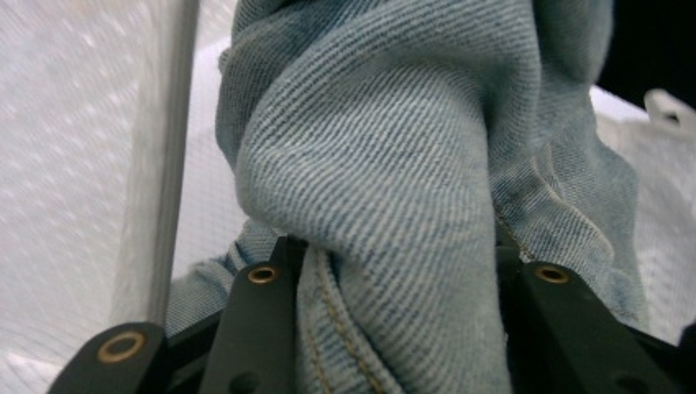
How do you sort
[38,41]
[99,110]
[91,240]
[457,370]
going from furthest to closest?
[38,41]
[99,110]
[91,240]
[457,370]

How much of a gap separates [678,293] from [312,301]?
25.5 centimetres

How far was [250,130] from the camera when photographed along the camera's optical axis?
0.066 metres

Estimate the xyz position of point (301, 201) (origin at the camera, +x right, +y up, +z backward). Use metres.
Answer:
(-0.008, -0.001, -0.060)

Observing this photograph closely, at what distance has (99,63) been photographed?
11.59 inches

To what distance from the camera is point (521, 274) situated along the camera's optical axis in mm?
76

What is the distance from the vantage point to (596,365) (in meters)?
0.052

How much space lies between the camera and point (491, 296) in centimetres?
6.4

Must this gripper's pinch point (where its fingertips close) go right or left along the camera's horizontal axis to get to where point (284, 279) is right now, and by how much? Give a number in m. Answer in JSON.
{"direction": "left", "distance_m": 0.023}

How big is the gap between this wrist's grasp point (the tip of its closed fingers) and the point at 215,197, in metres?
0.150

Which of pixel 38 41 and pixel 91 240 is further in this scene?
pixel 38 41

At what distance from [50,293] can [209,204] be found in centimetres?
9.1

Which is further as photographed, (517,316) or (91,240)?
(91,240)

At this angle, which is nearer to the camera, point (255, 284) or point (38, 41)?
point (255, 284)

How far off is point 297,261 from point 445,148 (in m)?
0.041

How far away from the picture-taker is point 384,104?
2.53 inches

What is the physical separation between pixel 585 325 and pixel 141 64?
1.143 feet

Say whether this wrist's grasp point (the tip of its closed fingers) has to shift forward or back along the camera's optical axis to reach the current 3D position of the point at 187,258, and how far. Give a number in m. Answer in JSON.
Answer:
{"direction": "forward", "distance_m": 0.090}

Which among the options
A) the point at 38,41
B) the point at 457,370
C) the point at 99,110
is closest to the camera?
the point at 457,370

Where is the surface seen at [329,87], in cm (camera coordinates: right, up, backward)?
(-0.3, 1.9, -6.3)

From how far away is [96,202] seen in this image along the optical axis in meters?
0.218

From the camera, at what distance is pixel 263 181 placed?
6.3 centimetres

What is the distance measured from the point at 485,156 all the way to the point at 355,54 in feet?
0.109

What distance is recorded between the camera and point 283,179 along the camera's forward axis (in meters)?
0.062

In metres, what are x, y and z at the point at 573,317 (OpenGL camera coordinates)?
(0.040, -0.021, -0.062)

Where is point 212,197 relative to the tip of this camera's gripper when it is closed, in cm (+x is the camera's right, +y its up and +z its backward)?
(-9.7, 0.7, -11.6)

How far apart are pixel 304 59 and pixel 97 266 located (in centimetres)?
19.6
